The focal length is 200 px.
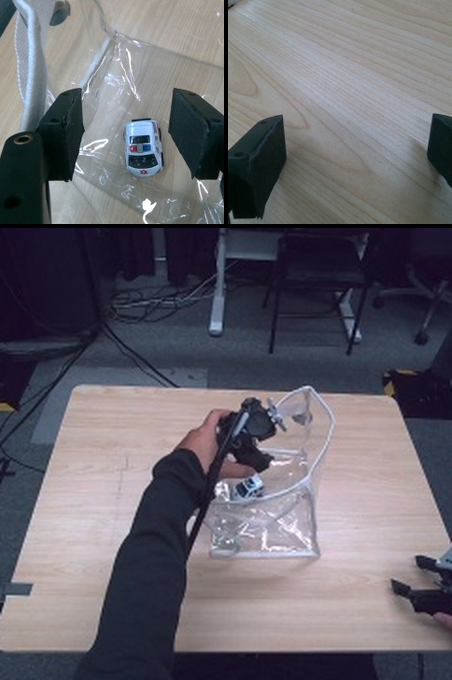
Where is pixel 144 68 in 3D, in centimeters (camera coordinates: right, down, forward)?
(4.3, -5.8, 26.8)

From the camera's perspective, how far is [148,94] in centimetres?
25.8

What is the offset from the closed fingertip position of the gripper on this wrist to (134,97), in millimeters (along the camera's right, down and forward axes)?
(22, -14, 155)

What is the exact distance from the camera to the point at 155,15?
28.1 cm

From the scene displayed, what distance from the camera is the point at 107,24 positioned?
0.28m

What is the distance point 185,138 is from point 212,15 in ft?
0.77

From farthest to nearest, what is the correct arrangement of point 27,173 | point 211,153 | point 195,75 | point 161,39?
point 161,39
point 195,75
point 211,153
point 27,173

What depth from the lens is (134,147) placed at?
20.8 cm

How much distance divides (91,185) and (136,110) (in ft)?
0.36

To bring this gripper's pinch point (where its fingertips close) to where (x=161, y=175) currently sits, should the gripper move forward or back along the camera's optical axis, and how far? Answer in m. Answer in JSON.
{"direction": "forward", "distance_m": 0.124}

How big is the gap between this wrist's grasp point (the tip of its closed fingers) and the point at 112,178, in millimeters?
163

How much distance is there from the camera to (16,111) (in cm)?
30.8

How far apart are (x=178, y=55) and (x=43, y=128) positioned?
229 millimetres

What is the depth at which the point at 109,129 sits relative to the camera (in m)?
0.26

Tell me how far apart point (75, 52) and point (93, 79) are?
2.24 inches

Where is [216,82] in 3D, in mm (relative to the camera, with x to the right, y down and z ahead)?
(125, -35, 240)

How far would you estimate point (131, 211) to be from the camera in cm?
23.3

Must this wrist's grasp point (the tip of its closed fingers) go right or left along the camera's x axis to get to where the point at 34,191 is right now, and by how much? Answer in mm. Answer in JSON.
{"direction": "left", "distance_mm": 25}

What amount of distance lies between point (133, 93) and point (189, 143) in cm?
17.8

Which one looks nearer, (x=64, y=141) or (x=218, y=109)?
(x=64, y=141)

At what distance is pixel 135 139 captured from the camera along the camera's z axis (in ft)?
0.69

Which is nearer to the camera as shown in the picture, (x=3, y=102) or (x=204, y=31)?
(x=204, y=31)

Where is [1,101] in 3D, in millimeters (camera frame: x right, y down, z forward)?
(-174, -17, 320)

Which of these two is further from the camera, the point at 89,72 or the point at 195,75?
the point at 89,72

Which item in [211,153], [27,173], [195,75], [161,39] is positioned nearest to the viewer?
[27,173]

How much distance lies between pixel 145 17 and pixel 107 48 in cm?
6.8

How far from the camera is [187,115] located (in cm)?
9.3
